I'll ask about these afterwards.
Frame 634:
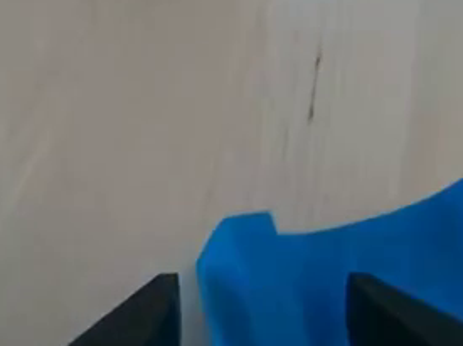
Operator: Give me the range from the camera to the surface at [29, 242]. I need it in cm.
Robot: 11.0
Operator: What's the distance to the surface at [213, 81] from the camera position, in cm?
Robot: 13.8
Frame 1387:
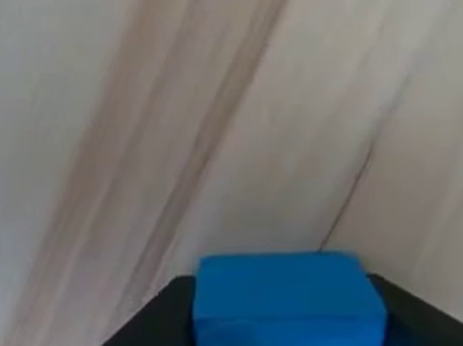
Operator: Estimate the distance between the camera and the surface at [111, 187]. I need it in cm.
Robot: 9.6
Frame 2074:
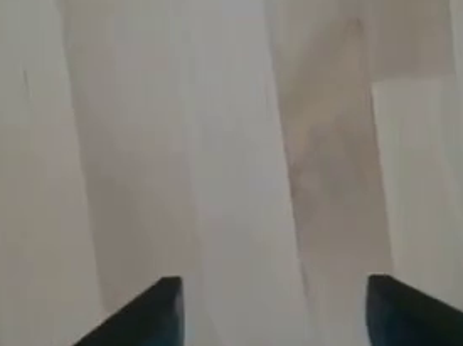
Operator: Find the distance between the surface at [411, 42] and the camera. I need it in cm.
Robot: 26.8
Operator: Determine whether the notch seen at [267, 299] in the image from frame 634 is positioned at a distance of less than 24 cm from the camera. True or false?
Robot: True.
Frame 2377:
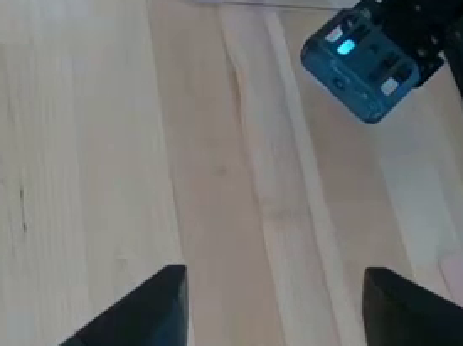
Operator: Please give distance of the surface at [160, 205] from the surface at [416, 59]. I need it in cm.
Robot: 15.8
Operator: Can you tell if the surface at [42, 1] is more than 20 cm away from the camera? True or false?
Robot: True.
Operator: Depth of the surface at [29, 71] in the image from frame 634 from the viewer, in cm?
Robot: 12.8
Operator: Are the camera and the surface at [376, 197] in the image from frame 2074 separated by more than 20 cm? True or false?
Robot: True.
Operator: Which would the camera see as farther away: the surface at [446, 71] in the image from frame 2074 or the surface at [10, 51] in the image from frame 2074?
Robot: surface at [446, 71] in the image from frame 2074
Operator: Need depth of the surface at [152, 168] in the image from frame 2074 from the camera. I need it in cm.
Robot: 24.1
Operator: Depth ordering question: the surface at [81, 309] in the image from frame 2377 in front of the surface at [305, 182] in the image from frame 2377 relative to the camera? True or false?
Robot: True.
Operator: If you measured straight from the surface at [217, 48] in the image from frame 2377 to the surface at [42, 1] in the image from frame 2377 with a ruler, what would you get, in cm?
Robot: 10.5
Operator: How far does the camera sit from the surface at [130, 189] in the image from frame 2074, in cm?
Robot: 23.9
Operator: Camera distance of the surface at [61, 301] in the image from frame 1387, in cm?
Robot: 10.0
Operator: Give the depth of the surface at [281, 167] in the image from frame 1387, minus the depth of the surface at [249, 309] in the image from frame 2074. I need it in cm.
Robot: -15.2
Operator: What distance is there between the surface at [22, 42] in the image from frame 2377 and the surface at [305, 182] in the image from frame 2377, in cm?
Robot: 17.2
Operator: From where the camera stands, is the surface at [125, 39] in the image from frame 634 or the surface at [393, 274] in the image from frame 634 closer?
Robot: surface at [393, 274] in the image from frame 634
